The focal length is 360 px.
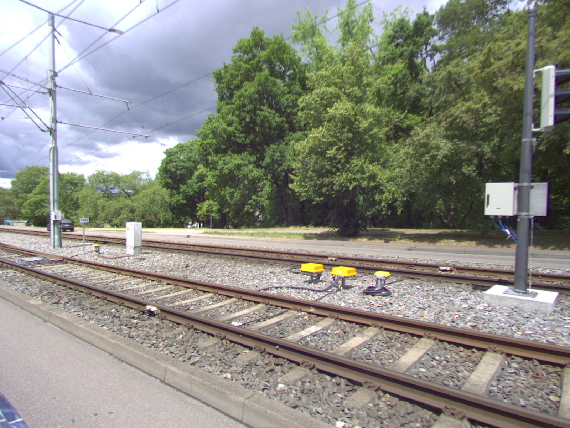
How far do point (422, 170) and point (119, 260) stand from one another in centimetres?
1308

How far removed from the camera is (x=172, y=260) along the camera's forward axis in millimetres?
11288

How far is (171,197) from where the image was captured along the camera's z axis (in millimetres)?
71449

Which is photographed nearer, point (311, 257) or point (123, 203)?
point (311, 257)

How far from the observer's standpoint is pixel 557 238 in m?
14.9

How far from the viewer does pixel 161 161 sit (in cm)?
6371

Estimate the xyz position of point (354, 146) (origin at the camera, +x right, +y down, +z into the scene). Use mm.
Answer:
(3481, -3303, 18050)

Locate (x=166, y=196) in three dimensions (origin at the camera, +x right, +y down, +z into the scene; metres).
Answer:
(-21.30, -3.00, 62.80)

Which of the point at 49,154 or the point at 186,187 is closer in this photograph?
the point at 49,154

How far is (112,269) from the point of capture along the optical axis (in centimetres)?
930

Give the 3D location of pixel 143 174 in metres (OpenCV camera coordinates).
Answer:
(-25.88, -6.97, 63.60)

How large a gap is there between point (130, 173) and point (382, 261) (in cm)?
6250

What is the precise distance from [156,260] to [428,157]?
1066 cm

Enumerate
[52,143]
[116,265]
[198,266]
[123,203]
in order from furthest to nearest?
[123,203], [52,143], [116,265], [198,266]

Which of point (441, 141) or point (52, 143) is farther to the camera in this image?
point (52, 143)

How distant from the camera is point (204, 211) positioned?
61.4 metres

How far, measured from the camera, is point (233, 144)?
33877mm

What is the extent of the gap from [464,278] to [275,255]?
21.4 feet

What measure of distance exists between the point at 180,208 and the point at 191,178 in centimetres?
554

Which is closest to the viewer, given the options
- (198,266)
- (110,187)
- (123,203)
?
(198,266)

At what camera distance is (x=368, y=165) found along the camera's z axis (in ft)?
56.7

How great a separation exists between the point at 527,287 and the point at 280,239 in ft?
49.7

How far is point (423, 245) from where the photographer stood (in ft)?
50.6
